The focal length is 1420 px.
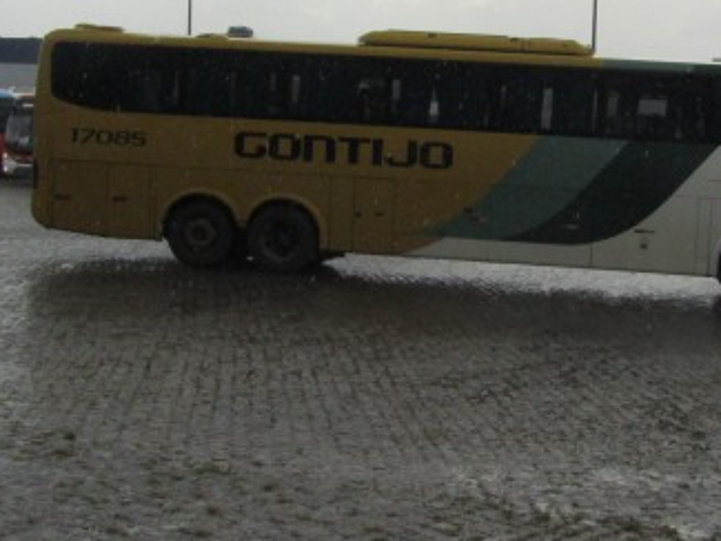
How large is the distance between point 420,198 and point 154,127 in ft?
12.2

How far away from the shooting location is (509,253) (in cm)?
1805

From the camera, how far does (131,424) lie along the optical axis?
9559mm

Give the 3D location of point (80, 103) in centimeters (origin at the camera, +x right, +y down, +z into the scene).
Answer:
(-375, -226, 1930)

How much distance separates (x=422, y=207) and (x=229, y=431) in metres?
9.19

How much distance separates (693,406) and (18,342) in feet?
19.3

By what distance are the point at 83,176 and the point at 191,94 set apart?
6.04ft

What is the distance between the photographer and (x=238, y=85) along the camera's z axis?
62.0 feet

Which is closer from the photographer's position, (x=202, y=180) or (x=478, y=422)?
(x=478, y=422)

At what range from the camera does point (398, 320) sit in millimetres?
15195

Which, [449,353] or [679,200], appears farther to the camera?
[679,200]

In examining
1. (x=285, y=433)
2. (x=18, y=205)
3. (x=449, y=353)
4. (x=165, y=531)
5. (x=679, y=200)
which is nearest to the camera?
(x=165, y=531)

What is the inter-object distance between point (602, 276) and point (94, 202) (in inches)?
291

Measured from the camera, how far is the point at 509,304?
16897 millimetres

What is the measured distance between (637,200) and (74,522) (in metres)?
11.6

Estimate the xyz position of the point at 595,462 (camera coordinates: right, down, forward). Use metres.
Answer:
(1.46, 1.19, 8.87)

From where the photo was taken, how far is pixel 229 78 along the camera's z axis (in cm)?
1892

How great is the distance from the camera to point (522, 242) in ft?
59.0

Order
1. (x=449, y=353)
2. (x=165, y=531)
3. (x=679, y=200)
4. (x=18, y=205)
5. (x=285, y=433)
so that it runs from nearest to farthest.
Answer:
1. (x=165, y=531)
2. (x=285, y=433)
3. (x=449, y=353)
4. (x=679, y=200)
5. (x=18, y=205)

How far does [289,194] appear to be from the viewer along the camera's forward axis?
61.7ft

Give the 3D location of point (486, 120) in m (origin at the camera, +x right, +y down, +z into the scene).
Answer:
(1.61, -1.91, 18.04)

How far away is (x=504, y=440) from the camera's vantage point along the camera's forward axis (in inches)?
371

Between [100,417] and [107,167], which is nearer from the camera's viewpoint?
[100,417]
